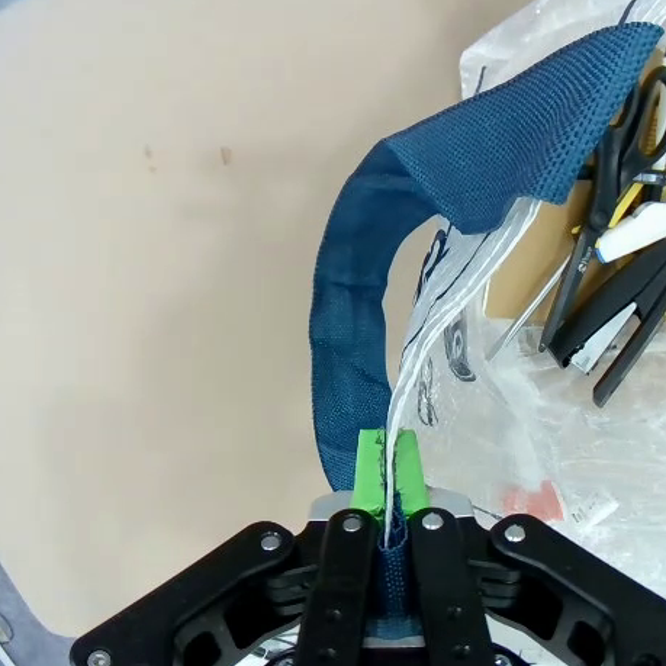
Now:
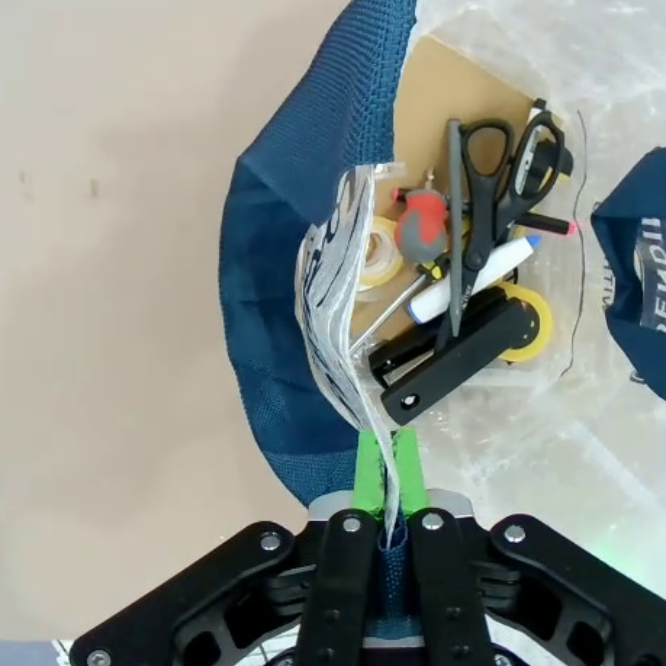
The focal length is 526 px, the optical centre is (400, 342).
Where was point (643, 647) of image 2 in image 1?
on the gripper
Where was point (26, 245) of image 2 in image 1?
[157, 217]
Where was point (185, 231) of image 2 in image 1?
[329, 190]
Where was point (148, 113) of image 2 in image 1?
[280, 74]
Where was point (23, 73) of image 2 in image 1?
[139, 46]
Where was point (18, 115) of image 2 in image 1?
[137, 87]
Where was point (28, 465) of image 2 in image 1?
[163, 448]
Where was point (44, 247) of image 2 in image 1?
[177, 217]
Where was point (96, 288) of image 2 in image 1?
[236, 255]
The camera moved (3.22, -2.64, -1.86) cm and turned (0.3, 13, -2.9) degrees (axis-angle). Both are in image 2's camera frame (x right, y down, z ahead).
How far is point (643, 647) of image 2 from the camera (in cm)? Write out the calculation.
In image 1: it moves with the camera, so can't triangulate
Depth ≈ 7.2 cm
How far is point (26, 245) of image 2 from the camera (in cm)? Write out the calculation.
In image 1: (157, 217)
Lens distortion: too large to triangulate
Depth ≈ 30.5 cm
